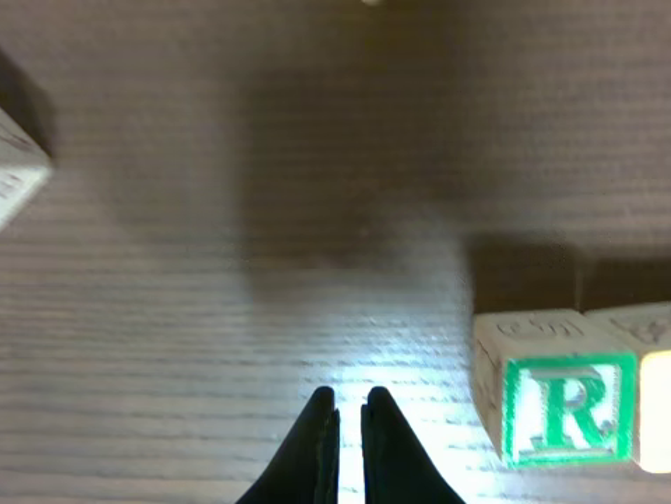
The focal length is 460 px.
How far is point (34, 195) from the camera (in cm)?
12.9
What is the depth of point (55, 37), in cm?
12.1
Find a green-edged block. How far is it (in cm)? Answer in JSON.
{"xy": [568, 392], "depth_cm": 10.2}
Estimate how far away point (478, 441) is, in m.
0.138
